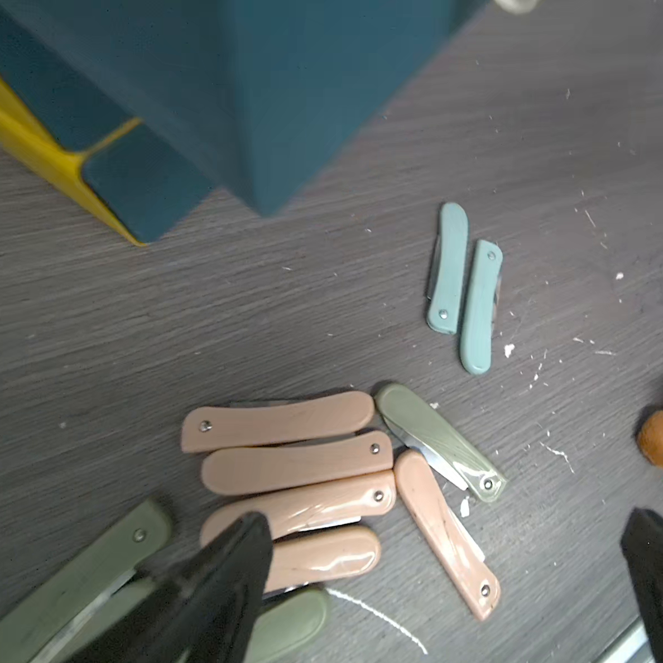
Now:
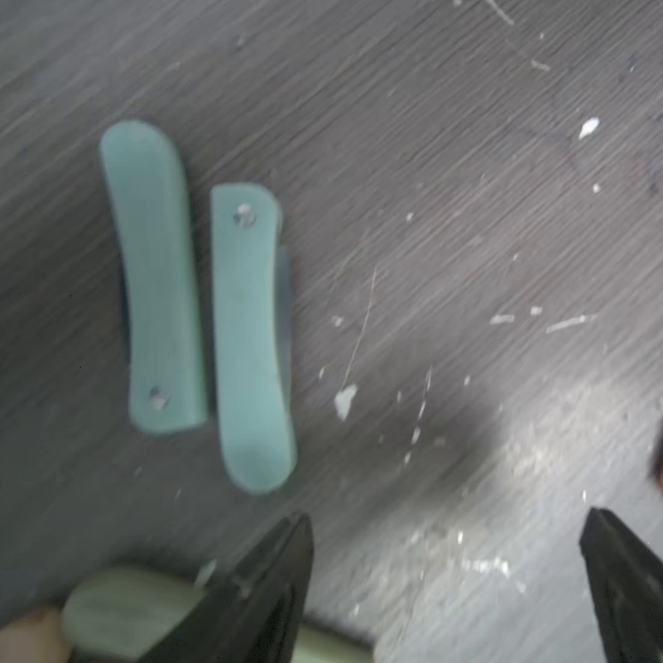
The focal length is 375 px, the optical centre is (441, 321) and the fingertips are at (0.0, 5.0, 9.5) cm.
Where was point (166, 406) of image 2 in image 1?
[445, 318]
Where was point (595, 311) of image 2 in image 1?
[615, 352]
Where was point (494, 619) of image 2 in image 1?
[558, 482]
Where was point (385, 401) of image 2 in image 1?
[526, 356]
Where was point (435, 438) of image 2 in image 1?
[543, 382]
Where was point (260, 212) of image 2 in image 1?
[497, 256]
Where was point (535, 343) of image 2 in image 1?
[590, 356]
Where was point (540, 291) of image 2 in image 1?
[594, 334]
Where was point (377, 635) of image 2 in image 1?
[504, 470]
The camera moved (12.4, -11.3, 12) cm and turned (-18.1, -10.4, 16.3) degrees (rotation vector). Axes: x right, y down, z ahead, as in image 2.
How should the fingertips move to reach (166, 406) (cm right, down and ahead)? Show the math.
Match in image 1: (445, 318)
Lens distortion: small
Without the rotation = (445, 318) rotated by (18.1, 10.4, -16.3) degrees = (497, 184)
Shift in x = 497 - 166 = 331 px
Pixels from centre = 497 - 441 = 56 px
Depth = (focal length · move right - pixels from centre · move ahead) / shift = (375 · 12.4 - 56 · 12) / 331 = (4650 - 672) / 331 = 3978 / 331 = 12.0 cm
Right of the camera ≈ -8.9 cm
Down from the camera ≈ 2.6 cm
Offset = (right, down, depth) - fingertips = (-8.9, 2.6, 12.0) - (0.0, 5.0, 9.5) = (-8.9, -2.4, 2.5) cm
Between the fingers? no
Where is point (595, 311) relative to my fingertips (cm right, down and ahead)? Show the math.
Match in image 1: (615, 352)
Lens distortion: small
Without the rotation = (615, 352) rotated by (18.1, 10.4, -16.3) degrees = (701, 159)
Shift in y = 159 - 311 = -152 px
Pixels from centre = 159 - 321 = -162 px
Depth = (focal length · move down - pixels from centre · move ahead) / shift = (375 · (-11.3) - (-162) · 12) / (-152) = (-4237.5 - (-1944)) / (-152) = -2293.5 / (-152) = 15.1 cm
Right of the camera = (x - centre x) · depth / focal length = (595 - 441) · 15.1 / 375 = 6.2 cm
Down from the camera = (y - centre y) · depth / focal length = (311 - 321) · 15.1 / 375 = -0.4 cm
Offset = (right, down, depth) - fingertips = (6.2, -0.4, 15.1) - (0.0, 5.0, 9.5) = (6.2, -5.4, 5.6) cm
Between the fingers? no
